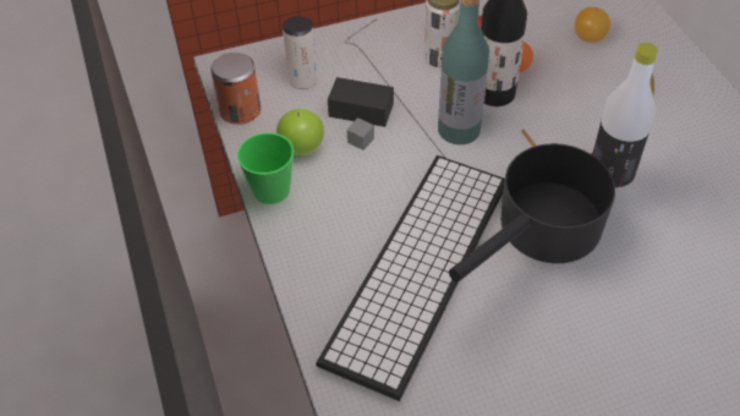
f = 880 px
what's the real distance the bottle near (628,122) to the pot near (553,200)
It comes to 0.20m.
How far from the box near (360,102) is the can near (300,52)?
The distance is about 0.14m.
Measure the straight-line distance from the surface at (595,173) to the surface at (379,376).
Around 0.48m.
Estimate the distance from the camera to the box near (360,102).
Approximately 1.52m.
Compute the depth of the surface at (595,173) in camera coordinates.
Around 1.38m.
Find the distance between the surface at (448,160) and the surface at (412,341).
Somewhere around 0.35m.
